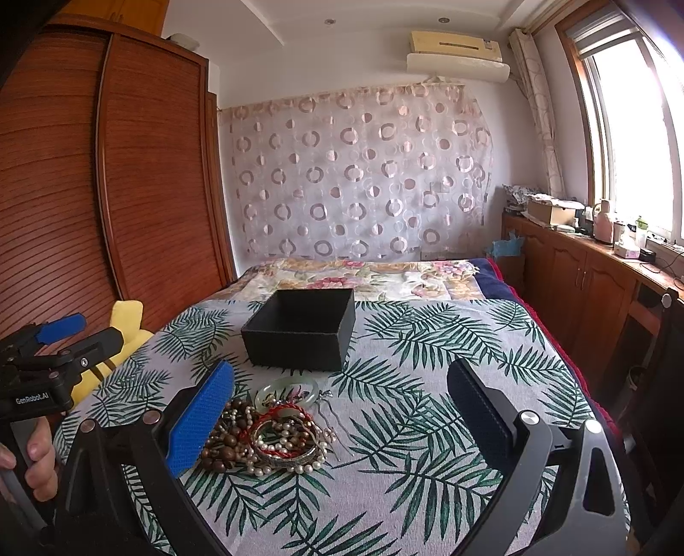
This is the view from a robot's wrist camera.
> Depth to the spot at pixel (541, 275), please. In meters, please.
approximately 1.378 m
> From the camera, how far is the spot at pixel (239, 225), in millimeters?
approximately 2329 mm
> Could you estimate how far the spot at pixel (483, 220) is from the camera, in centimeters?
approximately 195.1 cm
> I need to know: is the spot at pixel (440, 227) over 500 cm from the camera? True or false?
false
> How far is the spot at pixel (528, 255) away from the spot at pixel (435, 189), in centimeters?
approximately 91.6 cm
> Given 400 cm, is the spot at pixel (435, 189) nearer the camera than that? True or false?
true
